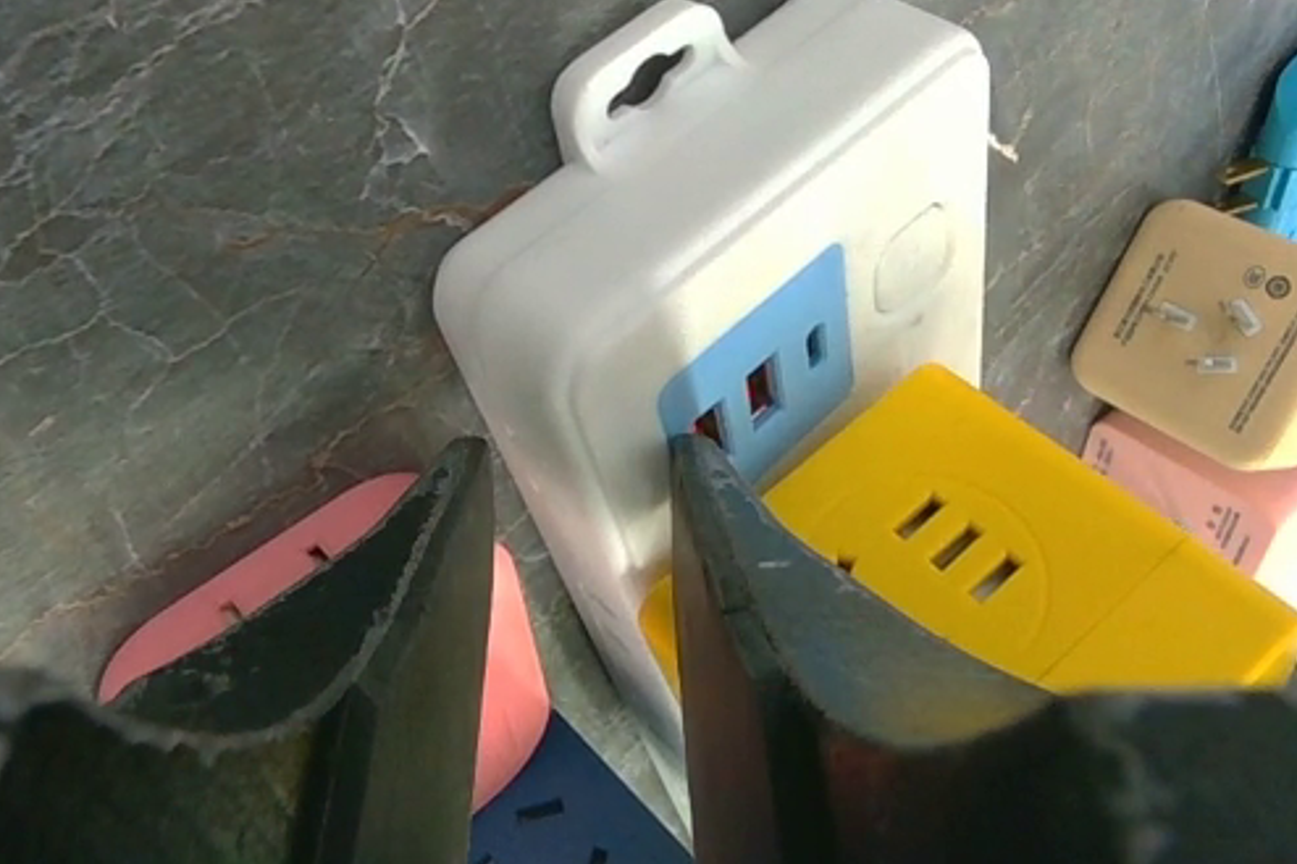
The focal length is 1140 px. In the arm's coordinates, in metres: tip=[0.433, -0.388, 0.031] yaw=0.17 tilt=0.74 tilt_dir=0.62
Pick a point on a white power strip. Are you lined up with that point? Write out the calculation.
White power strip: at (731, 269)
Spot straight below the gripper: (575, 452)
Gap right in the image ≈ 0.017 m
Gap up in the image ≈ 0.027 m
Image right, in the arm's axes = (cos(yaw), sin(yaw)) = (cos(0.17), sin(0.17)) = (0.986, 0.169)
Image up, in the arm's axes = (-sin(yaw), cos(yaw)) = (-0.169, 0.986)
Move = gap right × image right + gap up × image up = 0.017 × (0.986, 0.169) + 0.027 × (-0.169, 0.986) = (0.012, 0.029) m
Goal = tip + move = (0.433, -0.388) + (0.012, 0.029) = (0.445, -0.359) m
Length of the move = √(0.012² + 0.029²) = 0.031 m
Lined up (within 0.02 m)? 0.031 ≥ 0.02, so no
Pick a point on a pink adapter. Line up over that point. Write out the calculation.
Pink adapter: at (1248, 510)
Spot straight below the gripper: (575, 452)
Gap right in the image ≈ 0.228 m
Gap up in the image ≈ -0.131 m
Image right, in the arm's axes = (cos(yaw), sin(yaw)) = (cos(0.17), sin(0.17)) = (0.986, 0.169)
Image up, in the arm's axes = (-sin(yaw), cos(yaw)) = (-0.169, 0.986)
Move = gap right × image right + gap up × image up = 0.228 × (0.986, 0.169) + (-0.131) × (-0.169, 0.986) = (0.247, -0.091) m
Goal = tip + move = (0.433, -0.388) + (0.247, -0.091) = (0.680, -0.479) m
Length of the move = √(0.247² + (-0.091)²) = 0.263 m
Lined up already (within 0.02 m)? 0.263 ≥ 0.02, so no
